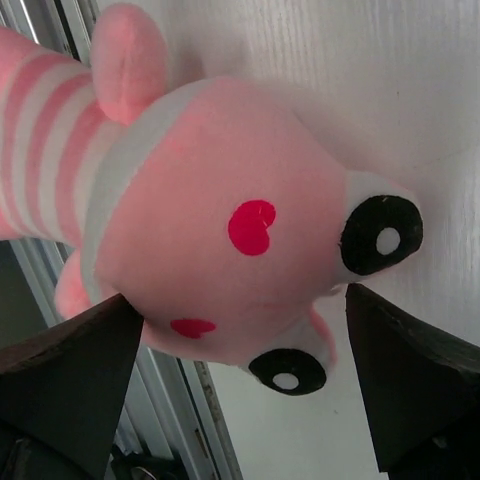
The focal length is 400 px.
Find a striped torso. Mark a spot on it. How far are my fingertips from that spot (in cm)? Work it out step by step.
Where the fingertips would meet: pixel (244, 294), depth ≈ 14.9 cm
Striped torso: pixel (52, 135), depth ≈ 14.9 cm
Forward = object depth - fingertip depth = 14.9 - 14.9 = 0.0 cm
Right of the fingertips ≈ -7.3 cm
Down from the fingertips ≈ -6.0 cm
Total distance = √(forward² + right² + down²) = √(0.0² + (-7.3)² + (-6.0)²) = 9.4 cm
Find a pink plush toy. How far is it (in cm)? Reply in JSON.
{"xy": [199, 204], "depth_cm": 11.1}
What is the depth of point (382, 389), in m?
0.104
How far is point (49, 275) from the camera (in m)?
0.272
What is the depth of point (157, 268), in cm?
11.5
